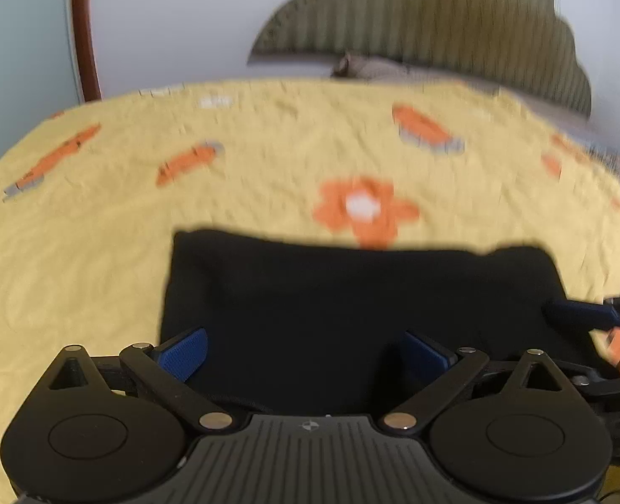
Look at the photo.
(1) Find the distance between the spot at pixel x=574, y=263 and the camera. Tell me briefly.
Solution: About 25.4 centimetres.
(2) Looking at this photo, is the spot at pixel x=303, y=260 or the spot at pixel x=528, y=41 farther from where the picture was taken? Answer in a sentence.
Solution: The spot at pixel x=528, y=41 lies farther out.
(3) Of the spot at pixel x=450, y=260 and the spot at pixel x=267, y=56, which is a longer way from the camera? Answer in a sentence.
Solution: The spot at pixel x=267, y=56 is farther.
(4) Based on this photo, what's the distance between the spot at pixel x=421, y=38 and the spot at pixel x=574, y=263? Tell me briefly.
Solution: roughly 124.3 centimetres
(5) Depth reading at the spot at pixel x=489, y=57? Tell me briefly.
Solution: Depth: 113.1 centimetres.
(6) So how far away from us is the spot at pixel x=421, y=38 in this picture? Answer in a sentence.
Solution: It's 107.7 centimetres away.
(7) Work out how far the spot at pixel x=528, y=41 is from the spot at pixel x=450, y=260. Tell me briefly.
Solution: Around 168.5 centimetres.
